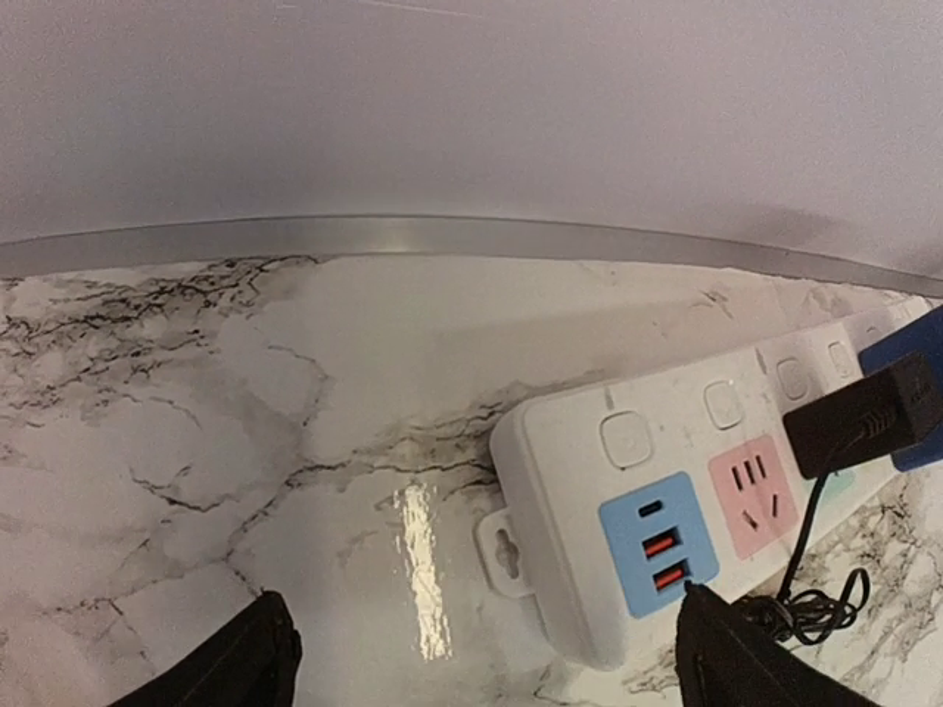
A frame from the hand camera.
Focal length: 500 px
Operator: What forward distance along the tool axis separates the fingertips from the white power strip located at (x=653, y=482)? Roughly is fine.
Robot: 4 centimeters along the approach axis.
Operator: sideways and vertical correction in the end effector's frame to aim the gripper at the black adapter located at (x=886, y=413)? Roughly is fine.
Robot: Go 12 centimeters to the right and 3 centimeters up.
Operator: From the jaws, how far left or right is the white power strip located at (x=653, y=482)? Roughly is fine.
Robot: Best guess: 5 centimeters to the right.
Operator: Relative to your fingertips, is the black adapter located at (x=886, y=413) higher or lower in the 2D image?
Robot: The black adapter located at (x=886, y=413) is higher in the 2D image.
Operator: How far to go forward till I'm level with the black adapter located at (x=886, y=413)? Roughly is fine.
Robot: 3 centimeters along the approach axis.
